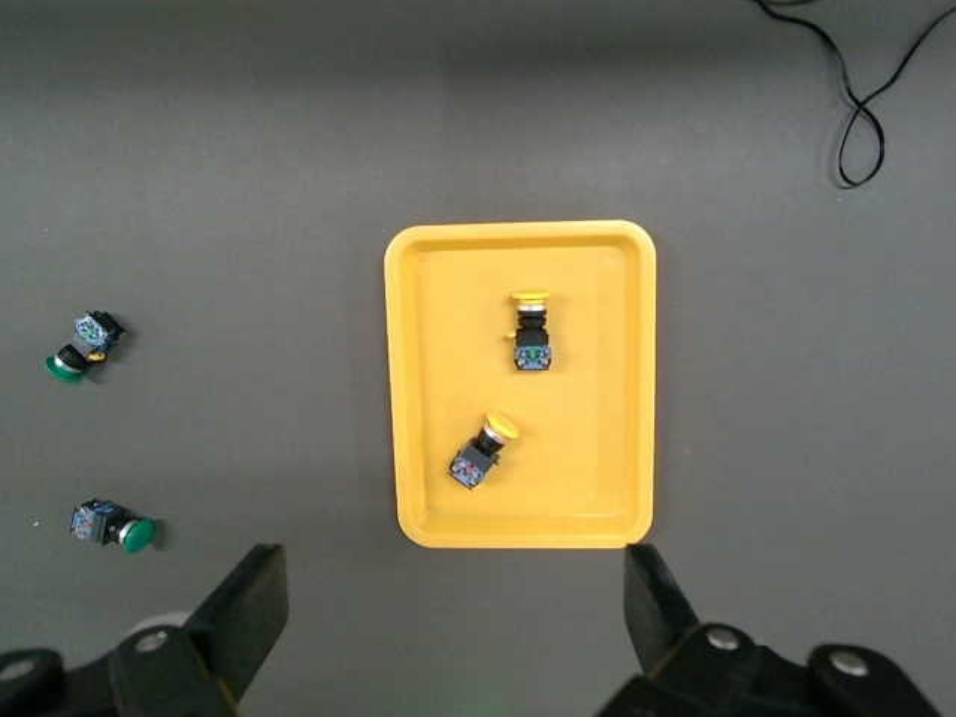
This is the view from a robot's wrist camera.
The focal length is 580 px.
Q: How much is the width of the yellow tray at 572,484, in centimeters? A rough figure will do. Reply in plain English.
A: Edge to edge, the yellow tray at 572,484 spans 26 centimeters.
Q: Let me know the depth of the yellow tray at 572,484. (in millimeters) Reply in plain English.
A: The estimated depth of the yellow tray at 572,484 from the camera is 619 millimeters.
